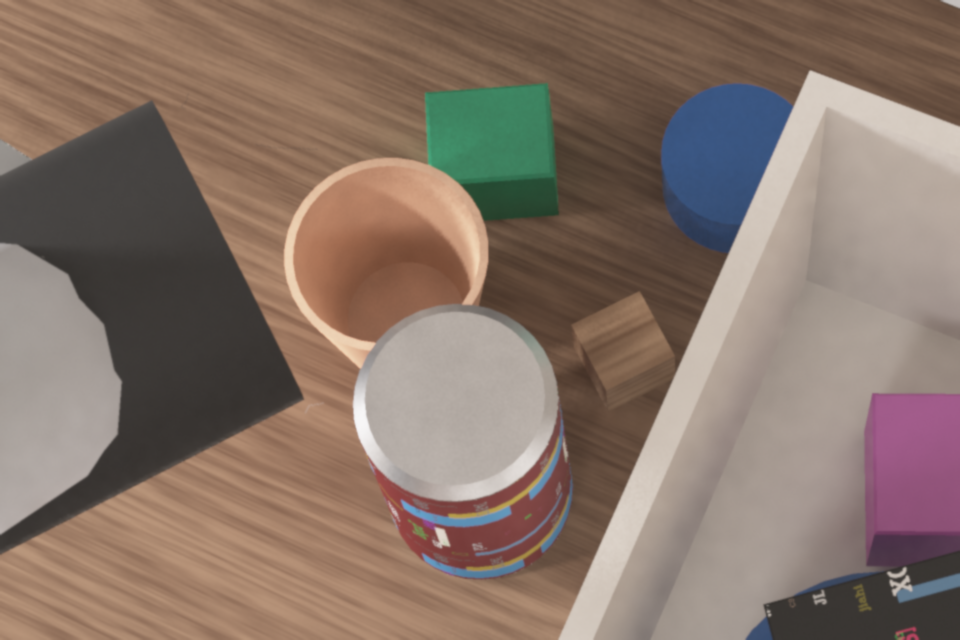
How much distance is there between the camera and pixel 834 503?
3.297ft

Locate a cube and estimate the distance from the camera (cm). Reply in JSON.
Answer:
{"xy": [623, 351], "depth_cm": 100.2}

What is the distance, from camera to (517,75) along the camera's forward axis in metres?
1.07

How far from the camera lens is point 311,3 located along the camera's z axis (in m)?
1.08

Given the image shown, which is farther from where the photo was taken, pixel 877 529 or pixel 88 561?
pixel 88 561

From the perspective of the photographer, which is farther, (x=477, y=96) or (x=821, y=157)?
(x=477, y=96)

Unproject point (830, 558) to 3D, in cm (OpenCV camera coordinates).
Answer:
(12.4, 8.4, 99.9)

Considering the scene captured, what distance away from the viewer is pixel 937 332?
1.02 meters

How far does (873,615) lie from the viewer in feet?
2.91

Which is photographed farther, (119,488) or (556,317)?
(556,317)

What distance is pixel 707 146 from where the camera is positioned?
101.9cm

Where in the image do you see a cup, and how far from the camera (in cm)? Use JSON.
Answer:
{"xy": [383, 250], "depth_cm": 103.2}

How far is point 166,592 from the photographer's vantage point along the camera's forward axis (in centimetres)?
101.5

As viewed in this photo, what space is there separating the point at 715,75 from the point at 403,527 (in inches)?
8.62

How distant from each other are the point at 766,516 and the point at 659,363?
0.220ft

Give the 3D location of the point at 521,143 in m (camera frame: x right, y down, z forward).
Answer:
(0.015, -0.063, 1.013)

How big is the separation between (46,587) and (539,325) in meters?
0.20

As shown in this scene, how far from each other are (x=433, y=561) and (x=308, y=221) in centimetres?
12.8

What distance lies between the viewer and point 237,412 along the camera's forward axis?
2.538ft
